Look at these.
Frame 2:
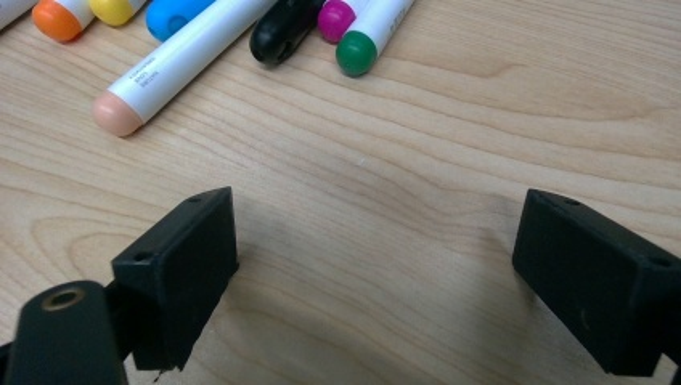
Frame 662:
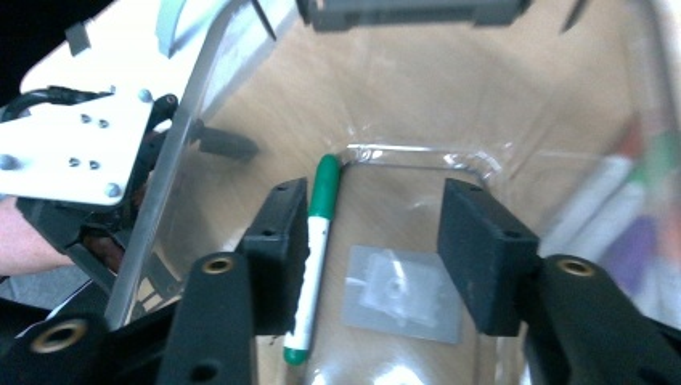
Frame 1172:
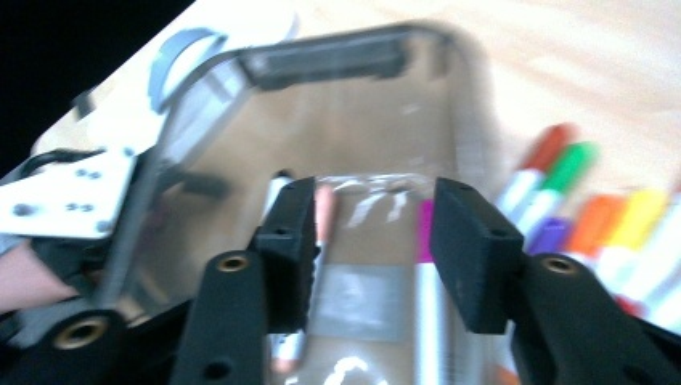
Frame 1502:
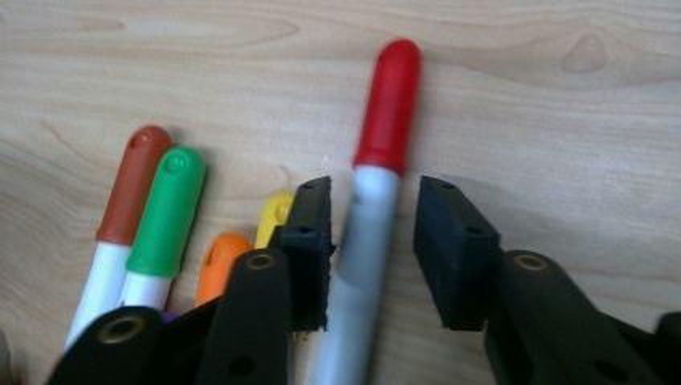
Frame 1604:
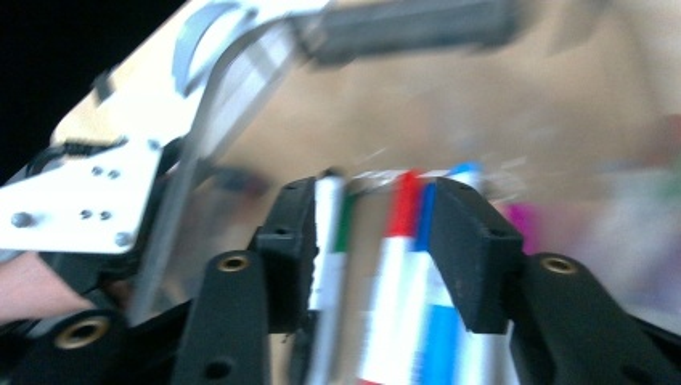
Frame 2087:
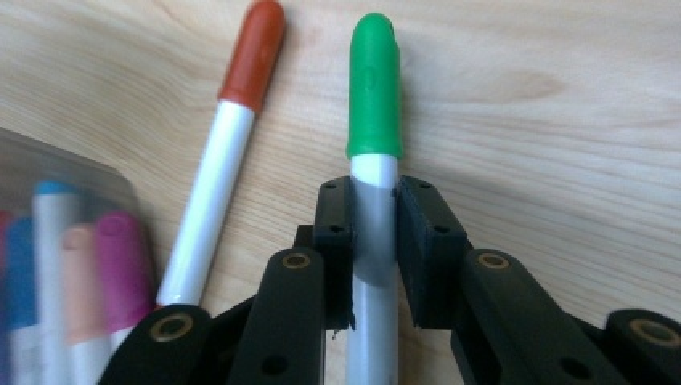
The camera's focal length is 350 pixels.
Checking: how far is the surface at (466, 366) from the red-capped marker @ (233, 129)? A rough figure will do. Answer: 110 mm
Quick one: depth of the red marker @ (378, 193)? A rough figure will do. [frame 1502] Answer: 108 mm
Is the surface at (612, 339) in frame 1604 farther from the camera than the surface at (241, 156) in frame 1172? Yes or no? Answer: no
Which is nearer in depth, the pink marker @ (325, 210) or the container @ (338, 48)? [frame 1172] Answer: the container
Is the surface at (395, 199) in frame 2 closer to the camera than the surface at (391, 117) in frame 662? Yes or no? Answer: yes
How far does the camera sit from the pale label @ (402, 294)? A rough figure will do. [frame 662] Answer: 220 mm
